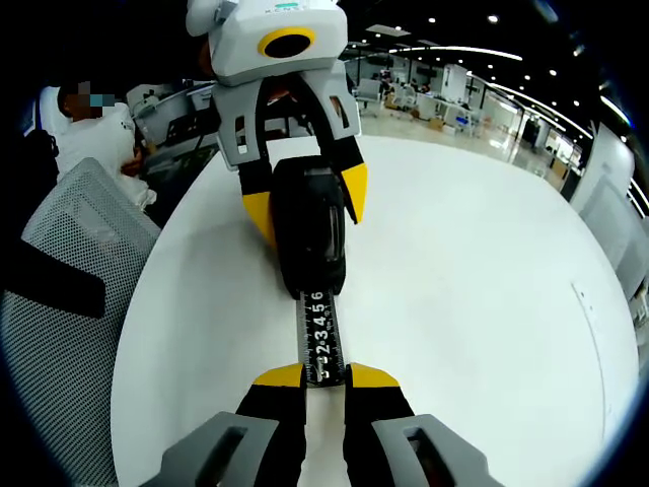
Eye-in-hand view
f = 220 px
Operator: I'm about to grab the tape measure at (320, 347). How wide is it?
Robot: approximately 25 millimeters
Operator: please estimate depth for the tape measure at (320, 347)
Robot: approximately 125 millimeters
